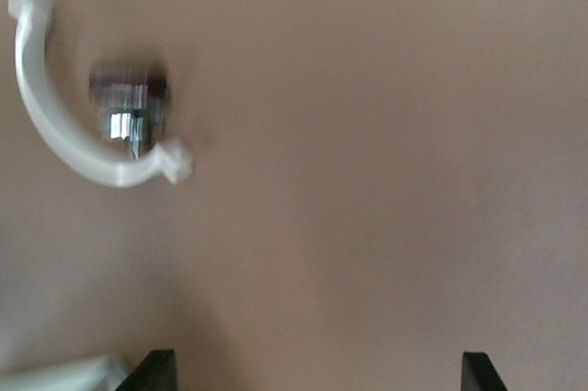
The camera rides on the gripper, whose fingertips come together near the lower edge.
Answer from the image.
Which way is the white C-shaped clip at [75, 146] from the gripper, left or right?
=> For alignment with the white C-shaped clip at [75, 146], the direction of travel is left.
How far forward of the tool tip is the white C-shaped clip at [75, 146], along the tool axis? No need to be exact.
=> The forward offset of the white C-shaped clip at [75, 146] from the gripper's fingertips along the gripper's axis is 29 cm.
